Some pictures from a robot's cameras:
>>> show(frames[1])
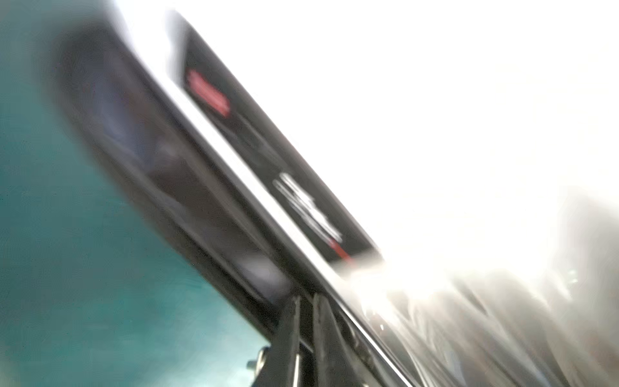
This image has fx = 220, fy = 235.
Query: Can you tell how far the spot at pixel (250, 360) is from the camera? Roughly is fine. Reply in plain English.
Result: About 19 cm.
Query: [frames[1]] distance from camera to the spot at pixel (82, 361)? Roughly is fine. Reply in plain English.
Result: I'd say 14 cm.
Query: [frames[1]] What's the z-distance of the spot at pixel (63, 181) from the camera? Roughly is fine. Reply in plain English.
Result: The camera is 16 cm from the spot at pixel (63, 181).
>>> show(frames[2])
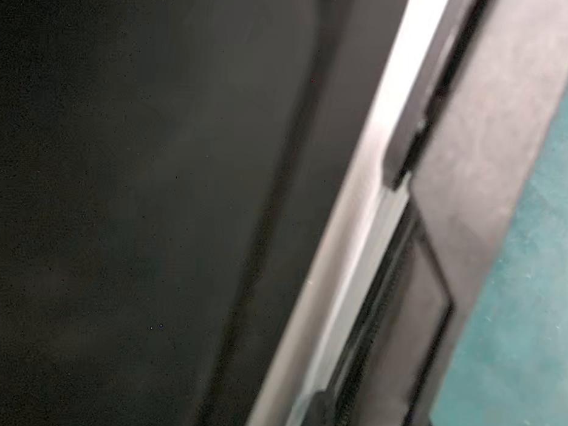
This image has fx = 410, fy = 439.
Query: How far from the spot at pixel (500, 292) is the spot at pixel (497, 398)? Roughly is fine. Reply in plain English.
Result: Roughly 6 cm in a straight line.
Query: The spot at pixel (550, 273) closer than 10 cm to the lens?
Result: No
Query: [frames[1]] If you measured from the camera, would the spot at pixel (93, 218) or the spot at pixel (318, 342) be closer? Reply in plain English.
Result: The spot at pixel (318, 342) is closer.
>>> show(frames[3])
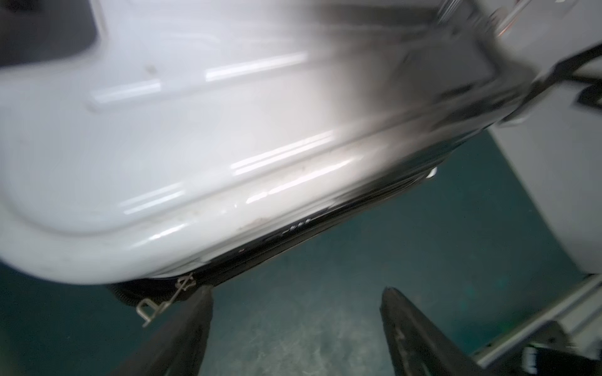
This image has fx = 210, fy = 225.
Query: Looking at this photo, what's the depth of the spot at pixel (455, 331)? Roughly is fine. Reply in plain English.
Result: Roughly 32 cm from the viewpoint.
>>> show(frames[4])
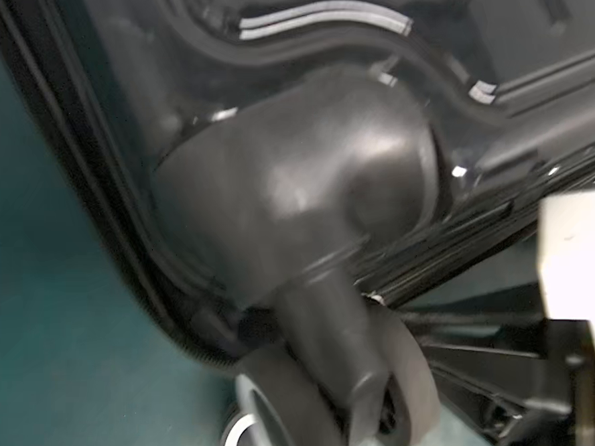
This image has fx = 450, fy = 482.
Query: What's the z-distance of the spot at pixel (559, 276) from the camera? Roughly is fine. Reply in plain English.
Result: Maybe 13 cm.
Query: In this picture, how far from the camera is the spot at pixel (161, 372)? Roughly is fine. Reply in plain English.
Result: It's roughly 30 cm from the lens.
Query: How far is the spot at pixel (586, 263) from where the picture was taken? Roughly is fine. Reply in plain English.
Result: 12 cm, roughly.
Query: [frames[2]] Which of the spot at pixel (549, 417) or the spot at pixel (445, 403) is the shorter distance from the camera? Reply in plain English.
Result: Pretty sure it's the spot at pixel (549, 417).
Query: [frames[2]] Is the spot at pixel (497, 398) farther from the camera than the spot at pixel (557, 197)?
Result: Yes
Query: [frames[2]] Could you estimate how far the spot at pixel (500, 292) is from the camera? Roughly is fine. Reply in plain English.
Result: I'd say 20 cm.
